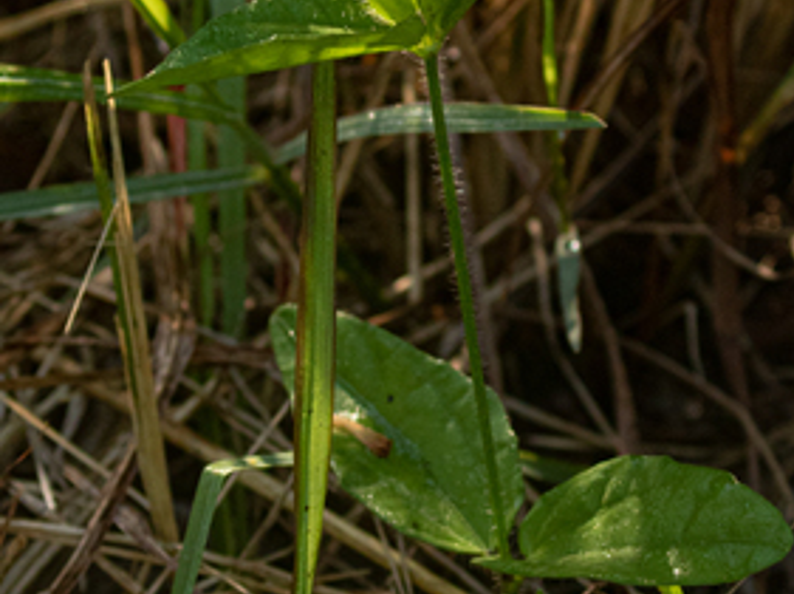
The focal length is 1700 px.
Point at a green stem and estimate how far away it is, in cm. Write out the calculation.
Pixel: (464, 298)
Edge pixels: (430, 55), (504, 552)
Size in pixels = sqrt((504 - 430)^2 + (552 - 55)^2) = 502 px
True size ≈ 8.8 cm
Depth = focal length * true size / size in pixels = 1700 * 8.8 / 502 = 29.8 cm
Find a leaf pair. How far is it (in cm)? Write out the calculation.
Pixel: (566, 519)
Edge pixels: (283, 377), (758, 569)
Size in pixels = sqrt((758 - 283)^2 + (569 - 377)^2) = 512 px
True size ≈ 9.7 cm
Depth = focal length * true size / size in pixels = 1700 * 9.7 / 512 = 32.2 cm
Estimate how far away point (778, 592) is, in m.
0.424
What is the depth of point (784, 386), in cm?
47.5
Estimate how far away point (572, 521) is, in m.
0.321
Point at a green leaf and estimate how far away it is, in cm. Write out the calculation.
Pixel: (651, 527)
Edge pixels: (481, 564), (786, 524)
Size in pixels = sqrt((786 - 481)^2 + (564 - 524)^2) = 308 px
True size ≈ 5.6 cm
Depth = focal length * true size / size in pixels = 1700 * 5.6 / 308 = 30.9 cm
